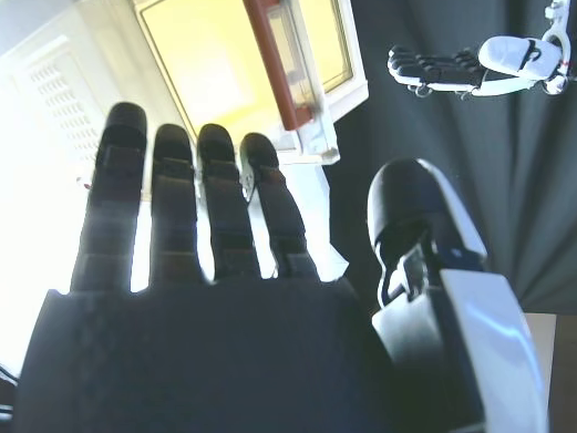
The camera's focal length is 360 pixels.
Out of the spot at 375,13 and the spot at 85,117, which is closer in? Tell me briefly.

The spot at 85,117 is the nearer one.

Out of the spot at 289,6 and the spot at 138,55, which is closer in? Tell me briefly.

The spot at 289,6 is the nearer one.

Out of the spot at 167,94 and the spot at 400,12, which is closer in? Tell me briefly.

The spot at 167,94 is the nearer one.

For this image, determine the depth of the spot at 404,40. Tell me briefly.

Estimated at 758 millimeters.

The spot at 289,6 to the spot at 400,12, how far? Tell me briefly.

Straight line: 701 millimeters.

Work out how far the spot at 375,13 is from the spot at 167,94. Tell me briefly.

Close to 696 millimeters.

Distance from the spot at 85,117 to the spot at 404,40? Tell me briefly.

They're about 721 millimeters apart.

